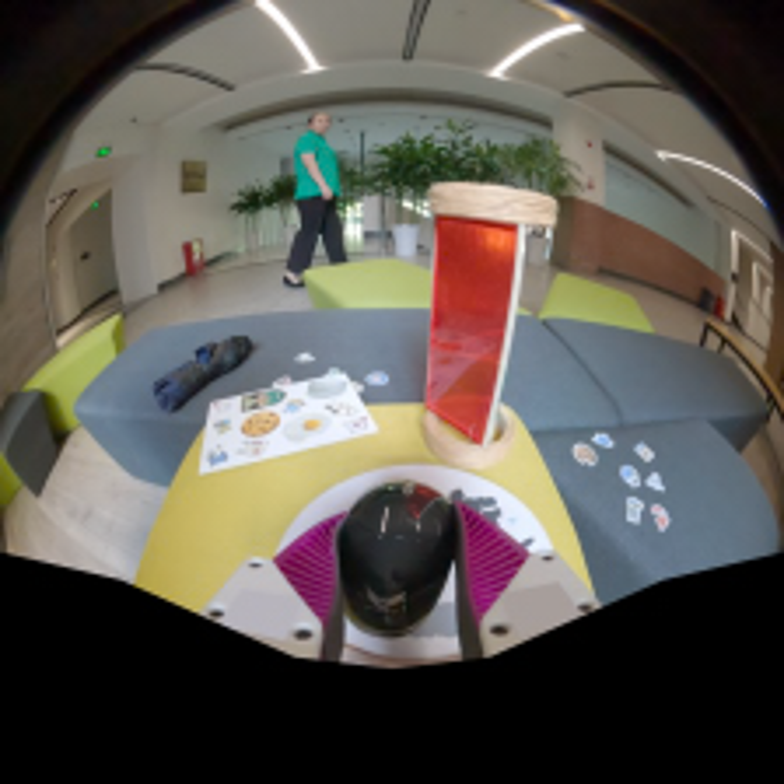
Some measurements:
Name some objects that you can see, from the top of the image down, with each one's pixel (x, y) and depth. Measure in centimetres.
red fire extinguisher box: [194, 250], 396.4 cm
lime green ottoman: [362, 281], 106.0 cm
lime green ottoman: [568, 295], 103.7 cm
dark blue folded umbrella: [211, 362], 50.8 cm
white sticker sheet: [320, 411], 37.2 cm
small sticker: [582, 453], 35.8 cm
small sticker: [628, 474], 31.4 cm
small sticker: [635, 505], 27.2 cm
white round plate: [435, 638], 15.4 cm

